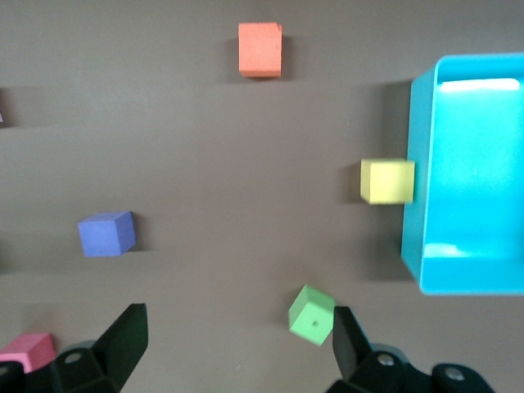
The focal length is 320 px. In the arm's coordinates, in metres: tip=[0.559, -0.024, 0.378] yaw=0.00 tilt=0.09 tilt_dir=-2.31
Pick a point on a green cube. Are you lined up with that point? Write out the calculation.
Green cube: at (312, 310)
Where the gripper would land: (268, 192)
Gap right in the image ≈ 0.072 m
Gap up in the image ≈ -0.184 m
Image right, in the arm's axes = (cos(yaw), sin(yaw)) = (cos(0.00), sin(0.00)) = (1.000, 0.000)
Image up, in the arm's axes = (-sin(yaw), cos(yaw)) = (0.000, 1.000)
Move = gap right × image right + gap up × image up = 0.072 × (1.000, 0.000) + (-0.184) × (0.000, 1.000) = (0.072, -0.184) m
Target = tip + move = (0.559, -0.024) + (0.072, -0.184) = (0.631, -0.208) m
Length of the move = √(0.072² + (-0.184)²) = 0.198 m
Lined up (within 0.02 m)? 0.198 ≥ 0.02, so no
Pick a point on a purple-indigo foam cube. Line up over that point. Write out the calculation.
Purple-indigo foam cube: at (106, 232)
Where the gripper would land: (268, 192)
Gap right in the image ≈ -0.254 m
Gap up in the image ≈ -0.054 m
Image right, in the arm's axes = (cos(yaw), sin(yaw)) = (cos(0.00), sin(0.00)) = (1.000, 0.000)
Image up, in the arm's axes = (-sin(yaw), cos(yaw)) = (0.000, 1.000)
Move = gap right × image right + gap up × image up = -0.254 × (1.000, 0.000) + (-0.054) × (0.000, 1.000) = (-0.254, -0.054) m
Target = tip + move = (0.559, -0.024) + (-0.254, -0.054) = (0.305, -0.078) m
Length of the move = √((-0.254)² + (-0.054)²) = 0.260 m
Lined up already (within 0.02 m)? 0.260 ≥ 0.02, so no
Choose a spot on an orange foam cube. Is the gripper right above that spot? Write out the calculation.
Orange foam cube: at (259, 38)
Where the gripper would land: (268, 192)
Gap right in the image ≈ -0.009 m
Gap up in the image ≈ 0.225 m
Image right, in the arm's axes = (cos(yaw), sin(yaw)) = (cos(0.00), sin(0.00)) = (1.000, 0.000)
Image up, in the arm's axes = (-sin(yaw), cos(yaw)) = (0.000, 1.000)
Move = gap right × image right + gap up × image up = -0.009 × (1.000, 0.000) + 0.225 × (0.000, 1.000) = (-0.009, 0.225) m
Target = tip + move = (0.559, -0.024) + (-0.009, 0.225) = (0.550, 0.201) m
Length of the move = √((-0.009)² + 0.225²) = 0.225 m
Lined up (within 0.02 m)? 0.225 ≥ 0.02, so no
